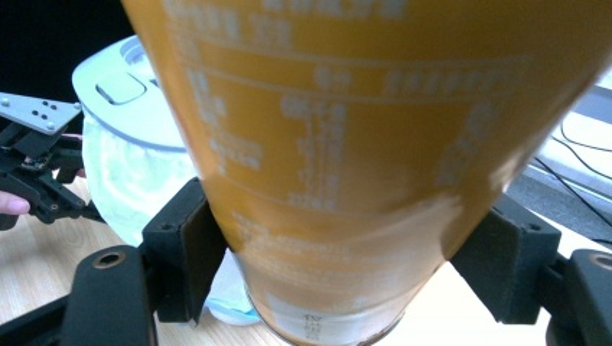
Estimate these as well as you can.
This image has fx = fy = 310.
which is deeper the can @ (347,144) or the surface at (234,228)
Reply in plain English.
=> Of the pair the can @ (347,144) and the surface at (234,228), the one farther out is the surface at (234,228).
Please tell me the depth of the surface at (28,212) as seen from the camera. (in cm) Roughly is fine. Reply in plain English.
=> In this image, the depth of the surface at (28,212) is roughly 30 cm.
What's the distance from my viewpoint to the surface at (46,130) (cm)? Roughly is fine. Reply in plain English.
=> The camera sees the surface at (46,130) at a depth of 29 cm.
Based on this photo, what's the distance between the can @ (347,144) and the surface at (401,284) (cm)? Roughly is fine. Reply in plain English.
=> Straight-line distance, the can @ (347,144) to the surface at (401,284): 4 cm.
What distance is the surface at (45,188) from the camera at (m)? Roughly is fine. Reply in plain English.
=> From the viewpoint of this photo, the surface at (45,188) is 0.30 m away.
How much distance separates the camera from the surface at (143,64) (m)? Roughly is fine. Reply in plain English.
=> The estimated depth of the surface at (143,64) from the camera is 0.26 m.
